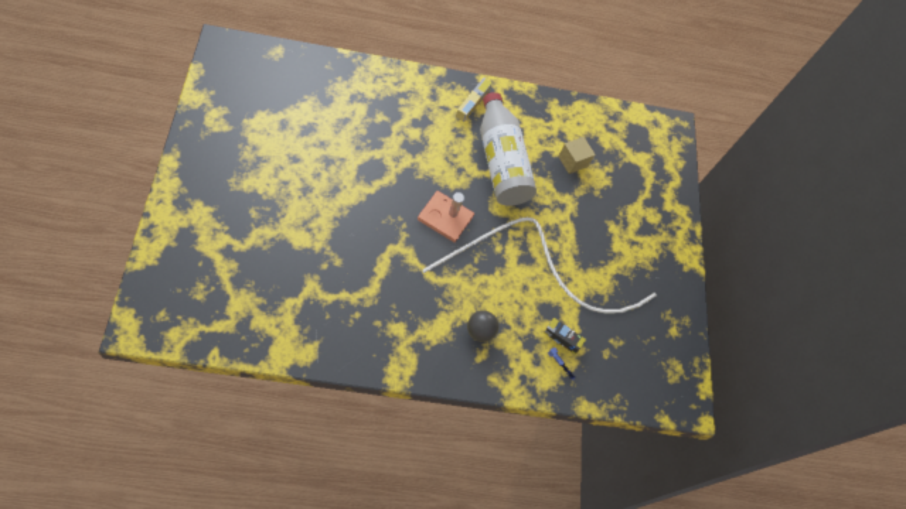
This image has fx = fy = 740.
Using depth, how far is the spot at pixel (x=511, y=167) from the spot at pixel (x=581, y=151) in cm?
13.0 cm
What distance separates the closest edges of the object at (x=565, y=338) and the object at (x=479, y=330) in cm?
6.8 cm
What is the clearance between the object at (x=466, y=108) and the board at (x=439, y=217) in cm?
13.9 cm
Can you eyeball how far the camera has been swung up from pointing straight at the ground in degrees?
27 degrees
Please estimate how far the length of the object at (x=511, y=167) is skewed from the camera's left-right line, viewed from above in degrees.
79 degrees
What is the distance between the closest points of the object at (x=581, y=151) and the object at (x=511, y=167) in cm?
6.4 cm
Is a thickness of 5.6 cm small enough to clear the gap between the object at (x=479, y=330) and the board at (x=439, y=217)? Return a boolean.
true
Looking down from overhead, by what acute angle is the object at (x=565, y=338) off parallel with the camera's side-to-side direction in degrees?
34 degrees
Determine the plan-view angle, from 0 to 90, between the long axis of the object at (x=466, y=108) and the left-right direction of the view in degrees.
58 degrees
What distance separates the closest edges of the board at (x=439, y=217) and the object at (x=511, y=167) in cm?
3.8 cm
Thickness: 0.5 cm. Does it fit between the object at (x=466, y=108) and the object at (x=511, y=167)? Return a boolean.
true
